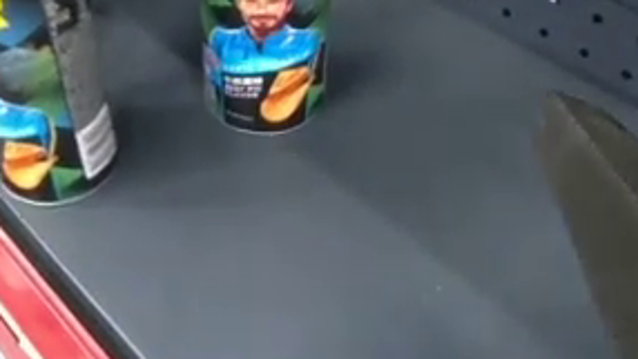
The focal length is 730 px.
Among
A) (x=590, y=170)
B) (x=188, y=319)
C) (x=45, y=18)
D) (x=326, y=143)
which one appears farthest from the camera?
(x=326, y=143)

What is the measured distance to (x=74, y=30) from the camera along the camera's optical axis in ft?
0.870

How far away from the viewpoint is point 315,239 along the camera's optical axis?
1.136 feet

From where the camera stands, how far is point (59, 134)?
0.297 metres

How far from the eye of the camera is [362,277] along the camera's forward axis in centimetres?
33.6

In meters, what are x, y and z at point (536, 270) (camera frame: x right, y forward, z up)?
(0.094, 0.348, -0.040)

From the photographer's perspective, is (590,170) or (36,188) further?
(36,188)

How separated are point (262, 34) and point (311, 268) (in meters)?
0.109

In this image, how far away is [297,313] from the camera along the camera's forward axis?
321mm

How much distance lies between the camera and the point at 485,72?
0.430m

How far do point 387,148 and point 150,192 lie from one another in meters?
0.123

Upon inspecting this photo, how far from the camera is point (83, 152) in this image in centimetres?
31.8

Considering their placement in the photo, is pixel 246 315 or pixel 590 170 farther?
pixel 246 315

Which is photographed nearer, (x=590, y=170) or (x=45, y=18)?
(x=590, y=170)

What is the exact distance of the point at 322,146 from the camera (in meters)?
0.382

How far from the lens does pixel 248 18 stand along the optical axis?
326mm

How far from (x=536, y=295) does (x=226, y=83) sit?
17.3 cm

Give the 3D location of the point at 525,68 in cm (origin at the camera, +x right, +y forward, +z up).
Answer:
(11.5, 43.7, 6.4)

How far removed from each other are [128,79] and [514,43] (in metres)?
0.228

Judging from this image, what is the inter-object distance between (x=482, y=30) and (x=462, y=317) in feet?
0.652

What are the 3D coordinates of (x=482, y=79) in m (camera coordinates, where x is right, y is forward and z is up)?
(0.089, 0.425, 0.057)

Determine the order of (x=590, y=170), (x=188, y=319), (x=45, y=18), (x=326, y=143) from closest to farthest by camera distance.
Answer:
1. (x=590, y=170)
2. (x=45, y=18)
3. (x=188, y=319)
4. (x=326, y=143)

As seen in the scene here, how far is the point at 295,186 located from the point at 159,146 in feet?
0.248
